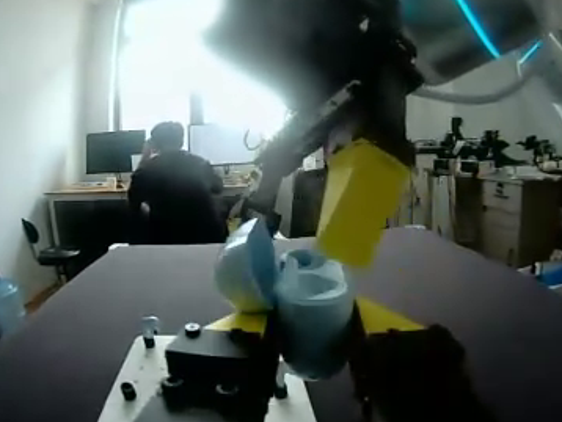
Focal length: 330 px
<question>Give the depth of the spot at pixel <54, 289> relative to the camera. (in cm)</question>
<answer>202.8 cm.</answer>
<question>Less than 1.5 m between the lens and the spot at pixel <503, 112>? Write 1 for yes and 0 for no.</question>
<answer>0</answer>
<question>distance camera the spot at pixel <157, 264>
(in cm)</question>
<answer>56.0 cm.</answer>
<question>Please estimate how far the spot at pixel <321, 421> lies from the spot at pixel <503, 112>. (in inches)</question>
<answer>132.7 in.</answer>
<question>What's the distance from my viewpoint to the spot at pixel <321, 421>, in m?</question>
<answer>0.200 m.</answer>
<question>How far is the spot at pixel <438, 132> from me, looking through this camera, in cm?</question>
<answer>280.5 cm.</answer>
